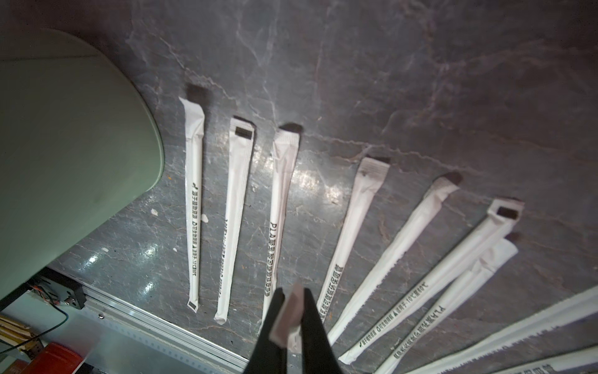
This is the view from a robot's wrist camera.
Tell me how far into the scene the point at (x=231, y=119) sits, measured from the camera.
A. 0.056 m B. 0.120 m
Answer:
B
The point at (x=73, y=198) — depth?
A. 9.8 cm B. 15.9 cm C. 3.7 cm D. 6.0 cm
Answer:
A
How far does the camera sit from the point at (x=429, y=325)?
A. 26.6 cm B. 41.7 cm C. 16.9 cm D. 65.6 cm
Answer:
C
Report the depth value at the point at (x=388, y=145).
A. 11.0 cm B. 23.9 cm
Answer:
A
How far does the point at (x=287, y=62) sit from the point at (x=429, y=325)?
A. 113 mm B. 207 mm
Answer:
B
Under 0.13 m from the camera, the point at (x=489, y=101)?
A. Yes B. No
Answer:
A
